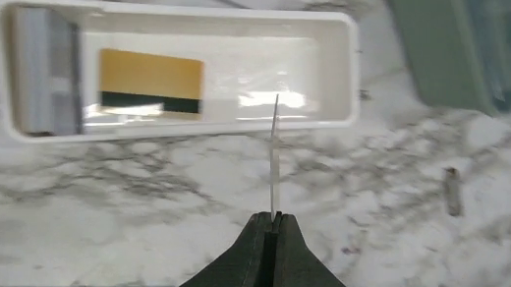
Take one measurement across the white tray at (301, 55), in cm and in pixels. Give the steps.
Physical size ~ 10.8 cm
Edges: (174, 7), (174, 135)
Size in pixels = 135 - 7 = 128 px
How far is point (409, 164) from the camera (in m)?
0.445
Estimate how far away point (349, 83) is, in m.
0.364
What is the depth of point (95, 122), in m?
0.327
